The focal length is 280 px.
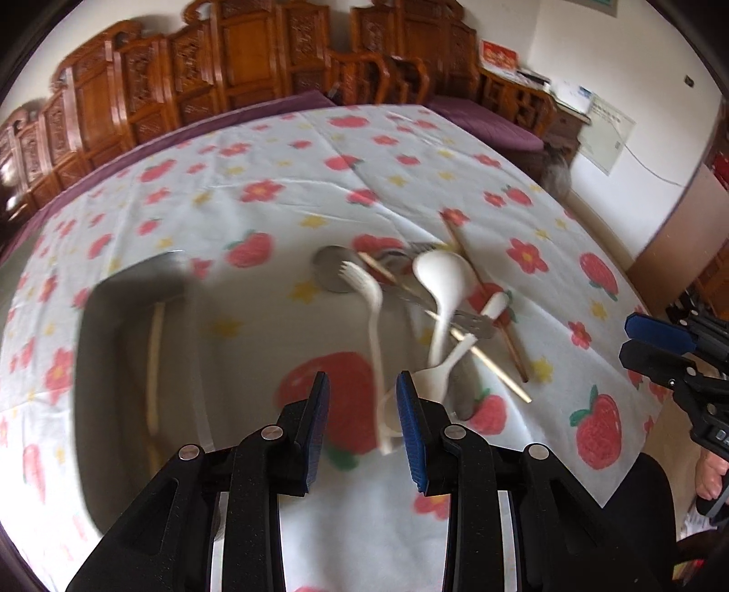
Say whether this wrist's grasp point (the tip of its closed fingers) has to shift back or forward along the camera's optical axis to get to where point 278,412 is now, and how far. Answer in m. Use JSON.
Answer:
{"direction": "forward", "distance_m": 0.047}

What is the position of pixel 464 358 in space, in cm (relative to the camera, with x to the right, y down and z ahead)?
(7.9, 3.8, 20.9)

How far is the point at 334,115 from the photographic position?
1.572ft

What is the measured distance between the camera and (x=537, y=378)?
0.20 m

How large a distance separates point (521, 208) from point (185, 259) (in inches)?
16.26

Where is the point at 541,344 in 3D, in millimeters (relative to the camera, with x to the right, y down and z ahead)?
(163, 31, 220)

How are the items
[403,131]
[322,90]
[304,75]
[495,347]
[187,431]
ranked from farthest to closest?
[322,90]
[304,75]
[403,131]
[495,347]
[187,431]

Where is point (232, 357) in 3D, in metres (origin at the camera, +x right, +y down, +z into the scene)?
(-0.101, 0.037, 0.196)

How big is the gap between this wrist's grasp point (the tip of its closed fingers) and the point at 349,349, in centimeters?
7.8

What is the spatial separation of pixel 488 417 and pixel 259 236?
26.7 cm

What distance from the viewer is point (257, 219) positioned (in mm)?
281

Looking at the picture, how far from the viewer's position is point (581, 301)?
254mm

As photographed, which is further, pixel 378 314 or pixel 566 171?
pixel 566 171

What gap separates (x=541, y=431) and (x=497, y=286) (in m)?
0.14

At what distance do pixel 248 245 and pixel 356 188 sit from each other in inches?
5.87

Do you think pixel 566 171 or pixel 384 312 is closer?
pixel 384 312

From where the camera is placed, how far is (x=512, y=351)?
8.38 inches

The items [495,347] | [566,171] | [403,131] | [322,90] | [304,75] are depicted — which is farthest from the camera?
[566,171]

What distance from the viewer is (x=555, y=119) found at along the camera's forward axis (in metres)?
0.78

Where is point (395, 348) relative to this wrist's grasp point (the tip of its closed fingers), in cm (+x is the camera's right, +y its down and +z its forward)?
(2.4, -0.5, 8.0)

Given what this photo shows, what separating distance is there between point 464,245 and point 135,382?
343 millimetres

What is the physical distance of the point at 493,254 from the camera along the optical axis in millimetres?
277

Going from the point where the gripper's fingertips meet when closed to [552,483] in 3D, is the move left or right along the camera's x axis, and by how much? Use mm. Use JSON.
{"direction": "right", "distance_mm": 51}

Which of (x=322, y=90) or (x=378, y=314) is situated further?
(x=322, y=90)

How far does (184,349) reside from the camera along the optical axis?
0.19 metres

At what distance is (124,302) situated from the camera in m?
0.19

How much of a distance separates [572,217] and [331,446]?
47.5 cm
